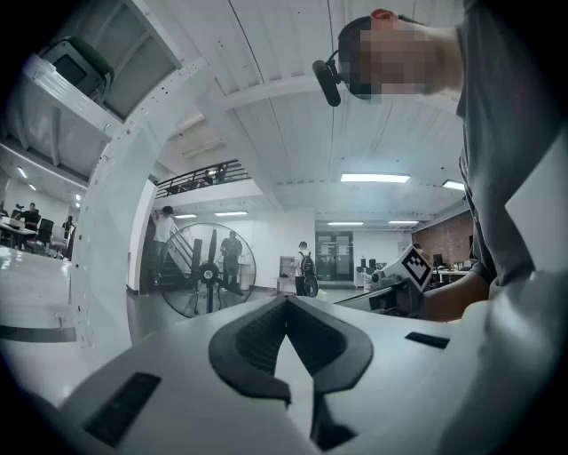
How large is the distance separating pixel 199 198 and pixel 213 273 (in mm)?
3372

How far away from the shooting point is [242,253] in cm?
106.2

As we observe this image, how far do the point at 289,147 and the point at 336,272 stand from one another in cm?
429.4

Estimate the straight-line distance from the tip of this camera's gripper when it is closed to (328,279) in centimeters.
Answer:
502.5

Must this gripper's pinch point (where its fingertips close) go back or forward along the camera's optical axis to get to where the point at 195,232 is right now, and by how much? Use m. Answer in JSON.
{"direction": "forward", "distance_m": 0.798}

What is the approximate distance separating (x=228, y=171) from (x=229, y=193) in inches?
34.38

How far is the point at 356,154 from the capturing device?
1.860 metres

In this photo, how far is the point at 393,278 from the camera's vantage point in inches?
7.37

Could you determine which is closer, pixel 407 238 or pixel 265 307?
pixel 265 307

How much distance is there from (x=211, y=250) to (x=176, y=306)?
51.0 cm

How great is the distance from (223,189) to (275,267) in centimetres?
254.7

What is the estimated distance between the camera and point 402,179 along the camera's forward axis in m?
1.640

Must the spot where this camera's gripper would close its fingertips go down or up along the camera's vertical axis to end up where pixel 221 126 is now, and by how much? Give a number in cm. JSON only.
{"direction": "up", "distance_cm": 129.5}

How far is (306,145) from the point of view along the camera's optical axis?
1.852m

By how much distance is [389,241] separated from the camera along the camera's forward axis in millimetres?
4200

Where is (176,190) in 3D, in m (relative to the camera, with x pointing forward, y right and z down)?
(4.024, -3.961, -1.378)

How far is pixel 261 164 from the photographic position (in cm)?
226.8

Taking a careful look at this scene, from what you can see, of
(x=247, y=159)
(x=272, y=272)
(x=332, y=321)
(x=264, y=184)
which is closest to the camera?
(x=332, y=321)

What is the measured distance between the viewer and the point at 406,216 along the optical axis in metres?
3.561

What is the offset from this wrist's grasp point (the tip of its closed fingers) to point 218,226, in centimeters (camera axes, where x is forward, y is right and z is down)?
(88.9, -52.8, -6.9)

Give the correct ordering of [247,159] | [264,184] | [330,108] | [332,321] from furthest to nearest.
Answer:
[264,184] > [247,159] > [330,108] > [332,321]

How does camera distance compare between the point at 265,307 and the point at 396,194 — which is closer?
the point at 265,307

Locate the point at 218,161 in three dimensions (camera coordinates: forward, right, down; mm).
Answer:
(3752, -2086, -2132)

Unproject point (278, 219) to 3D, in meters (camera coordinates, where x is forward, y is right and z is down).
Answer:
(3.909, -0.179, -0.268)

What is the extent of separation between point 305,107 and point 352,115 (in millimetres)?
601

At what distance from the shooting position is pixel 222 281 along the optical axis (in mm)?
970

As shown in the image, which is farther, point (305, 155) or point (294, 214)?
point (294, 214)
